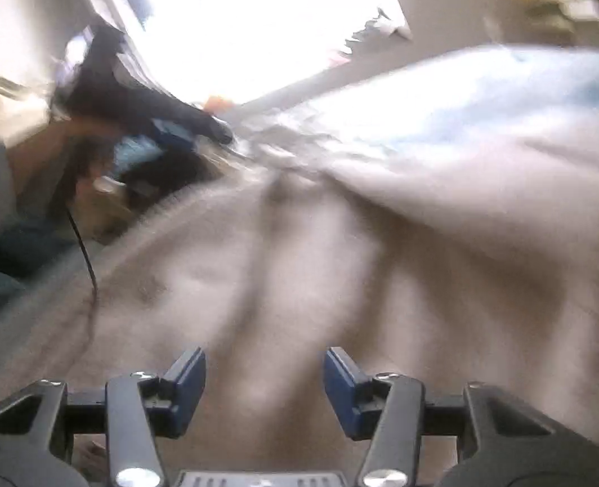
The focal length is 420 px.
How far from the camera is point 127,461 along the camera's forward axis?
6.0 cm

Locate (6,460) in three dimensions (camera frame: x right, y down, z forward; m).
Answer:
(-0.049, 0.036, 0.051)

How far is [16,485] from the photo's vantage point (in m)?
0.046

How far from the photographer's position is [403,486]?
0.057 m

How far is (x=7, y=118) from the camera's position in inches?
51.57

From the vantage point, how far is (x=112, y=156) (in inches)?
14.52

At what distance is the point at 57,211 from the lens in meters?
0.336

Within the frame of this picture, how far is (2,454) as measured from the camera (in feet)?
0.170

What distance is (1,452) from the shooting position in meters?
0.052

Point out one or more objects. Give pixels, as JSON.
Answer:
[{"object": "black cable", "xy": [84, 249]}]
